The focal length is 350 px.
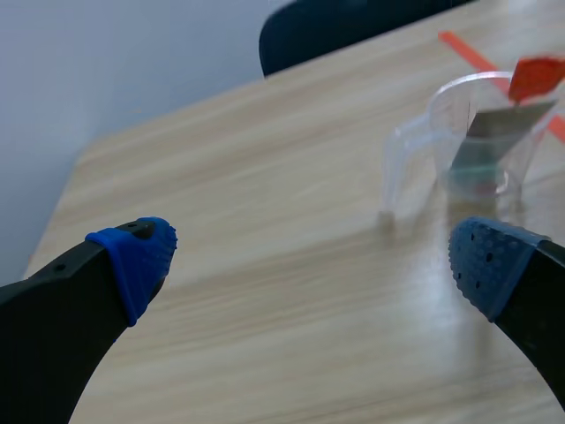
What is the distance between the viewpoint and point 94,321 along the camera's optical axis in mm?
80

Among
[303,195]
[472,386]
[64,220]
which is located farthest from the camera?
[64,220]

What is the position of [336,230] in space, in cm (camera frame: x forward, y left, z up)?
(34.5, -5.1, -1.1)

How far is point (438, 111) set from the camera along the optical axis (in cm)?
33.1

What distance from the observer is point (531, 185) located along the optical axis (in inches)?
12.24

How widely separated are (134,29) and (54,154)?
26.6cm

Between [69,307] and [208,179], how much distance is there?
396mm

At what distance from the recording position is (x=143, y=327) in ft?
1.11

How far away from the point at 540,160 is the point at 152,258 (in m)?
0.36

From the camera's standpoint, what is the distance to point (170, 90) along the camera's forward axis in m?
0.67

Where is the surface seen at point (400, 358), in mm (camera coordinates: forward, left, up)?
(253, -84, -102)

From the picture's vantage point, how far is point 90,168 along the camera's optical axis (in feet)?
1.88

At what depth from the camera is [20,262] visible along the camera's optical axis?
598 millimetres

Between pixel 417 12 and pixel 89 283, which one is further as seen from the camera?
pixel 417 12

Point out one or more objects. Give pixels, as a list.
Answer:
- spatula cup (477, 132)

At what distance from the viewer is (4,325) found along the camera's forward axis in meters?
0.06

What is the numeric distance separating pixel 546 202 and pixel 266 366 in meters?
0.27

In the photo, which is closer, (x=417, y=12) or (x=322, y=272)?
(x=322, y=272)
